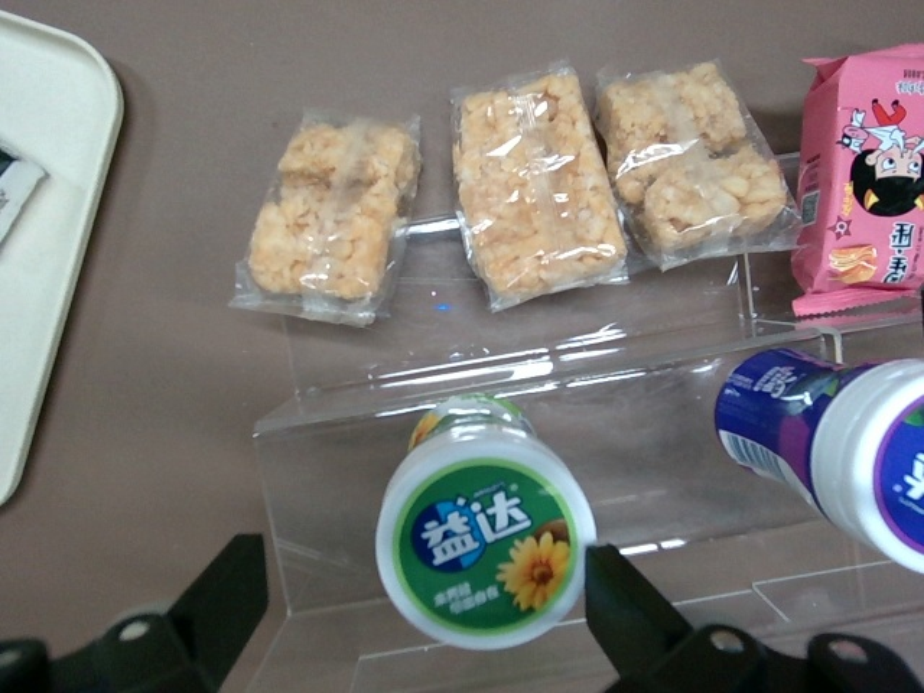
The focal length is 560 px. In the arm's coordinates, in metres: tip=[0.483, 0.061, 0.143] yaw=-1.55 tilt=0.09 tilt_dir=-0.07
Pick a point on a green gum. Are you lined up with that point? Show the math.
Green gum: at (485, 537)
Where the gripper would land: (433, 538)
Gap right in the image ≈ 0.014 m
Gap up in the image ≈ 0.006 m
Image right, in the arm's axes = (cos(yaw), sin(yaw)) = (cos(-1.55), sin(-1.55)) = (0.021, -1.000)
Image up, in the arm's axes = (-sin(yaw), cos(yaw)) = (1.000, 0.021)
Move = gap right · image right + gap up · image up = 0.014 · (0.021, -1.000) + 0.006 · (1.000, 0.021) = (0.006, -0.014) m
Goal = tip + move = (0.483, 0.061) + (0.006, -0.014) = (0.489, 0.047) m
Length of the move = √(0.006² + (-0.014)²) = 0.015 m
Lined up (within 0.02 m)? 0.015 < 0.02, so yes
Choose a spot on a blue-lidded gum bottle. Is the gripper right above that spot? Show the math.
Blue-lidded gum bottle: at (843, 432)
Where the gripper would land: (433, 538)
Gap right in the image ≈ 0.109 m
Gap up in the image ≈ 0.029 m
Image right, in the arm's axes = (cos(yaw), sin(yaw)) = (cos(-1.55), sin(-1.55)) = (0.021, -1.000)
Image up, in the arm's axes = (-sin(yaw), cos(yaw)) = (1.000, 0.021)
Move = gap right · image right + gap up · image up = 0.109 · (0.021, -1.000) + 0.029 · (1.000, 0.021) = (0.031, -0.108) m
Goal = tip + move = (0.483, 0.061) + (0.031, -0.108) = (0.514, -0.047) m
Length of the move = √(0.031² + (-0.108)²) = 0.112 m
Lined up (within 0.02 m)? 0.112 ≥ 0.02, so no
